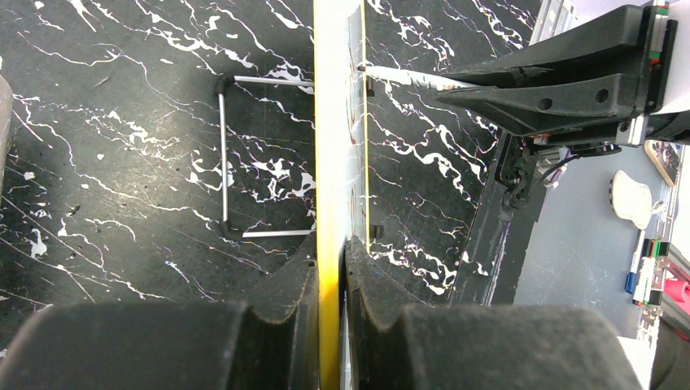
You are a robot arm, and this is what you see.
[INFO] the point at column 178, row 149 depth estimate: 315 millimetres.
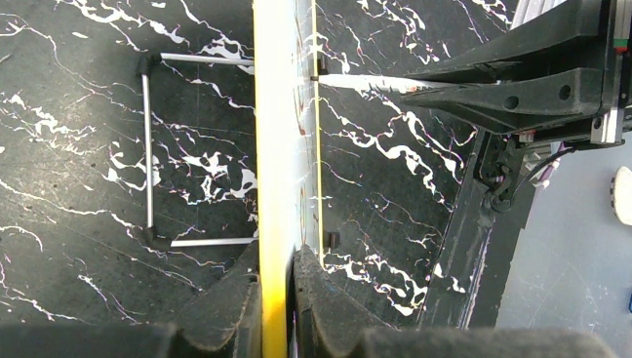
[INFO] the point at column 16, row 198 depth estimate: 275 millimetres.
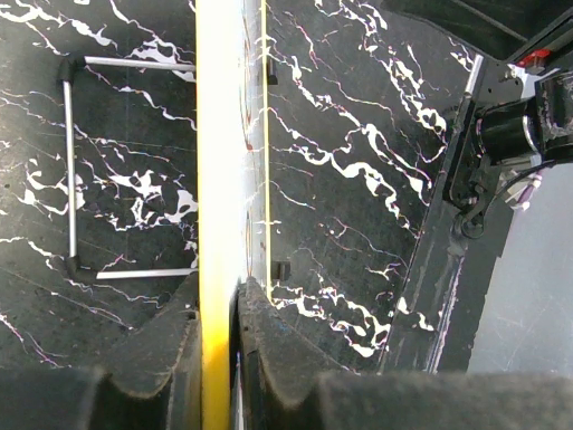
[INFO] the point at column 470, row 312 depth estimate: 548 millimetres.
